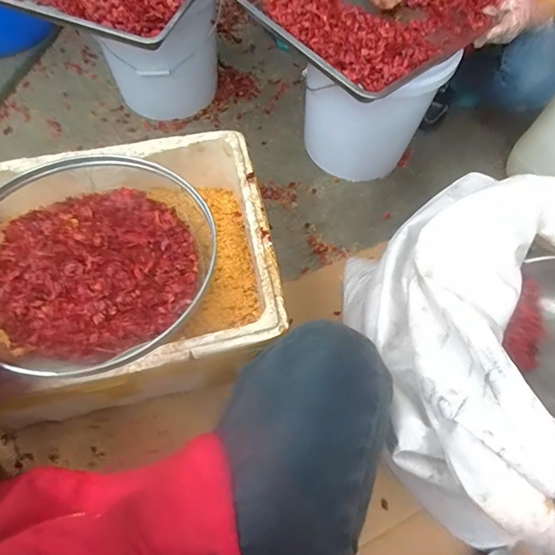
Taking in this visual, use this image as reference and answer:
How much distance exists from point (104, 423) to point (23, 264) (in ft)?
1.257

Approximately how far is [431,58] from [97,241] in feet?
2.225

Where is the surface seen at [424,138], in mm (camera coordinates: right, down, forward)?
(439, -419, 1259)

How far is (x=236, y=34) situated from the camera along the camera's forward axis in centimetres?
145.0

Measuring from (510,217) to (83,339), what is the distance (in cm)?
62.6

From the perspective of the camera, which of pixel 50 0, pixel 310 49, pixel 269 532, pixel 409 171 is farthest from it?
pixel 409 171

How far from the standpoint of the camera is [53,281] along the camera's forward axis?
0.676m

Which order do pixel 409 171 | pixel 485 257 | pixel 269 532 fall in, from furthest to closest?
pixel 409 171 → pixel 485 257 → pixel 269 532

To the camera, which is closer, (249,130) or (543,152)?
(543,152)

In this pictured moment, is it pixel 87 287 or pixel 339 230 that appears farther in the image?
pixel 339 230

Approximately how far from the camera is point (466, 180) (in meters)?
0.669

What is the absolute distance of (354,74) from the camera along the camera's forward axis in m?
0.776

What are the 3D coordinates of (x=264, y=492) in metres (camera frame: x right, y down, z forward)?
(-0.011, 0.190, 0.413)

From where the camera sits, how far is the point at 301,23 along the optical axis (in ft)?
2.686

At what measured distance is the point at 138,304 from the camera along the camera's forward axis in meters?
0.689

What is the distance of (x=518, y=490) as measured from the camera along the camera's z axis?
1.364 feet

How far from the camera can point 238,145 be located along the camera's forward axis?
845mm

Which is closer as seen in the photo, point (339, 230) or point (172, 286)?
point (172, 286)

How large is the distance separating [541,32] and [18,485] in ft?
3.820

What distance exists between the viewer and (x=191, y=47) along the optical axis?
1009 millimetres

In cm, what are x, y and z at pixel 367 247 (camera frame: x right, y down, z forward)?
(22.5, -8.0, 107.9)

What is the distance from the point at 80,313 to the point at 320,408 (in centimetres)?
43.2

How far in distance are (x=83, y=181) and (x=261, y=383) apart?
0.648 meters
